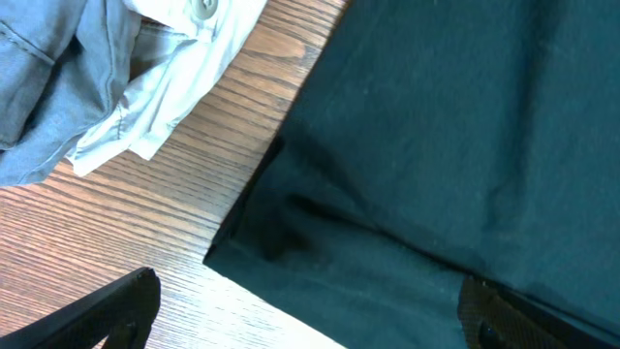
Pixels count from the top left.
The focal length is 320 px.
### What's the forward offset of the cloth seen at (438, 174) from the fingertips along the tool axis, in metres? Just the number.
0.113

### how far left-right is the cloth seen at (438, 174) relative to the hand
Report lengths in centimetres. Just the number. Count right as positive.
8.3

